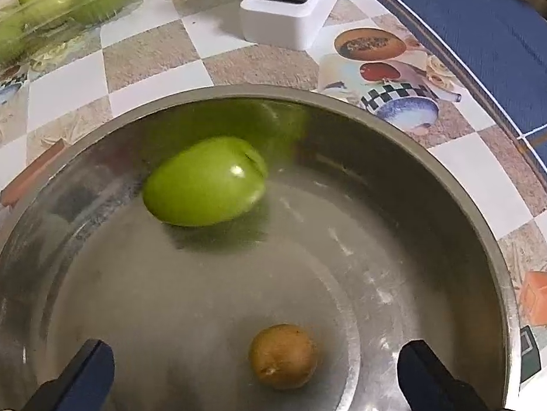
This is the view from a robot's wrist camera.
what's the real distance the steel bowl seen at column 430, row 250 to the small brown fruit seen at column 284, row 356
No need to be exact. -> 8 cm
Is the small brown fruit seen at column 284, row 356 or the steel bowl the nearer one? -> the small brown fruit
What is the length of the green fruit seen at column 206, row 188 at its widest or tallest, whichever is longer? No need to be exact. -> 5 cm
